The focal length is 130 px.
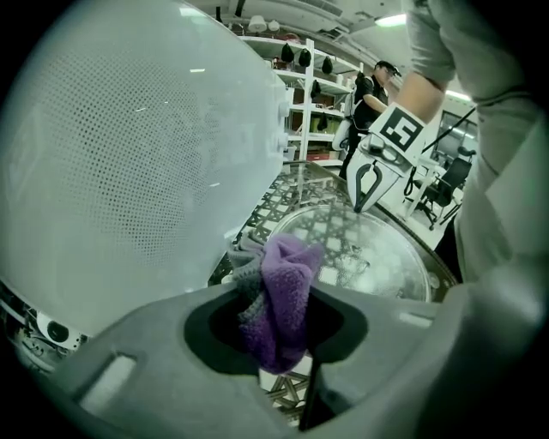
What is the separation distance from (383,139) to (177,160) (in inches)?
10.58

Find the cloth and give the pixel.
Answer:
(283,292)

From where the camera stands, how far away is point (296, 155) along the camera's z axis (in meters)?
1.938

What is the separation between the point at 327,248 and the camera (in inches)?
7.87

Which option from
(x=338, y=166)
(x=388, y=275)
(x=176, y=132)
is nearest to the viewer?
(x=176, y=132)

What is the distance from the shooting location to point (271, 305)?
7.2 centimetres

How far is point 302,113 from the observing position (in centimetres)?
185.9

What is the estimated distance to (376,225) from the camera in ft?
0.754

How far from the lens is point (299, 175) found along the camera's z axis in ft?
1.408

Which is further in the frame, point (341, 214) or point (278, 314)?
point (341, 214)

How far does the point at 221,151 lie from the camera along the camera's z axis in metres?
0.113

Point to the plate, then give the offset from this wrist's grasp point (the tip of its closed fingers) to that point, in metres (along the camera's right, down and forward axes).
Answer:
(360, 249), offset (0.140, 0.003, 0.083)

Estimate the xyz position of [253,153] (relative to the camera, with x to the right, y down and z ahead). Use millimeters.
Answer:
(-31, -97, 184)

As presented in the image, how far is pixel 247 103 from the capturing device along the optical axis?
0.128 m

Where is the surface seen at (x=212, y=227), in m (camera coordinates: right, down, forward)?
(-0.062, 0.011, 0.123)

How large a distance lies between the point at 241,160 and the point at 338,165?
8.196ft

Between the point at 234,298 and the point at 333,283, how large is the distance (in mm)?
137

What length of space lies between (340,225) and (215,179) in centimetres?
23.0

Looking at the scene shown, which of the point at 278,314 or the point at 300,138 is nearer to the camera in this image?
the point at 278,314
